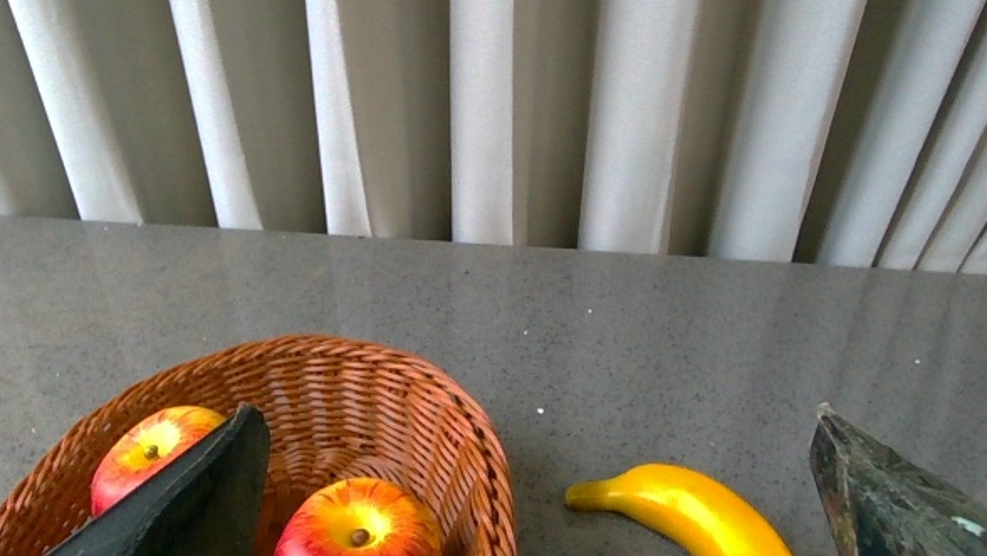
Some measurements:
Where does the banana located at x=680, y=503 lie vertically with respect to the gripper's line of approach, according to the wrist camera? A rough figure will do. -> Relative to where the jaws point in the wrist view, the banana located at x=680, y=503 is 21 centimeters down.
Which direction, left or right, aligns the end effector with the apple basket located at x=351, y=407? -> The lateral correction needed for the apple basket located at x=351, y=407 is to the left.
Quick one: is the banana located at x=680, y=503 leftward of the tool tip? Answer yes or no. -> No.
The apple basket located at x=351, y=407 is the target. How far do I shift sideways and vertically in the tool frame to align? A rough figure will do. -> Aligning the claw with the apple basket located at x=351, y=407 in the gripper frame takes 8 centimeters left and 20 centimeters down.
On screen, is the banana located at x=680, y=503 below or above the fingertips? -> In the image, the banana located at x=680, y=503 is below the fingertips.
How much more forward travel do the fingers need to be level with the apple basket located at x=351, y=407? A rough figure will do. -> The apple basket located at x=351, y=407 lies ahead of the gripper tips, along the gripper axis, by 24 centimeters.
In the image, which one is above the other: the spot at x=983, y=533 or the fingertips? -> In the image, the fingertips are above the spot at x=983, y=533.
